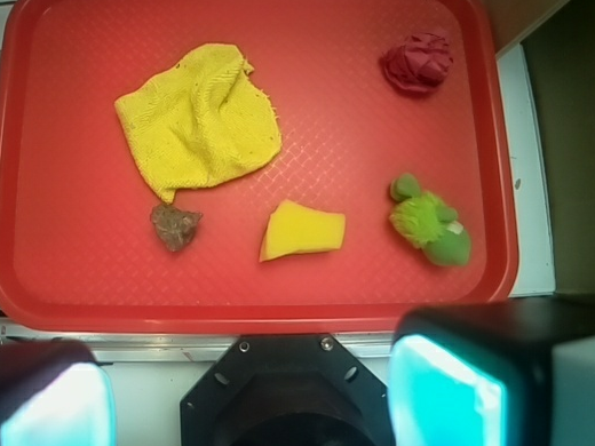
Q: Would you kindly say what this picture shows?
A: It shows a red tray with several small items spread out on it, seen from above with parts of a gripper at the bottom edge.
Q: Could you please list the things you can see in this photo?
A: A red tray, a yellow cloth, a crumpled dark pink ball, a small brownish rock-like lump, a yellow wedge-shaped piece, a fuzzy green toy-like object, and parts of a gripper.
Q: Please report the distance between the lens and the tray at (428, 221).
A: 274 mm.
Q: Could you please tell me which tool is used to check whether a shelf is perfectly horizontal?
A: A spirit level
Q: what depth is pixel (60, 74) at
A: 284 mm.
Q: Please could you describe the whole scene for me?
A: A red tray with a textured surface holds a yellow cloth, a crumpled dark pink ball, a brownish lump, a yellow wedge-shaped piece and a fuzzy green object. Black gripper parts with bright cyan areas appear along the bottom of the view. The tray rests on a pale surface, with a brownish panel at the upper right.
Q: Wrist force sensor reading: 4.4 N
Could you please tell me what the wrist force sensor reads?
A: 4.4 N
